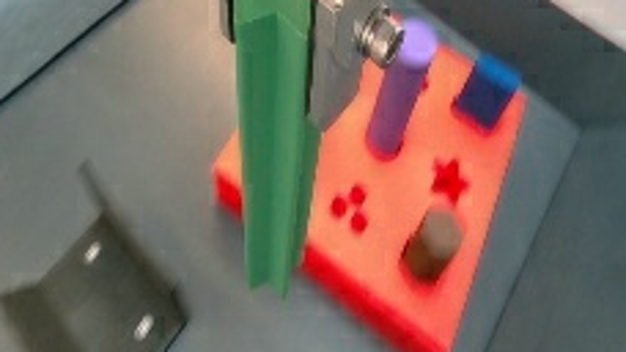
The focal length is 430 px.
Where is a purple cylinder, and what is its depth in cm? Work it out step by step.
Location: (402, 83)
Edges: (382, 81), (418, 95)
Size in the image = √((418 - 382)² + (95 - 81)²) = 39 px
Real size ≈ 3.0 cm
Depth = focal length × real size / size in the image = 430 × 3.0 / 39 = 33.1 cm
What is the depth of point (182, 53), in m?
0.517
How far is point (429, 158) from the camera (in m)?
0.408
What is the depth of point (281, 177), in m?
0.171
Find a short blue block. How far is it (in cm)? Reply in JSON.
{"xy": [490, 86], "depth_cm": 39.2}
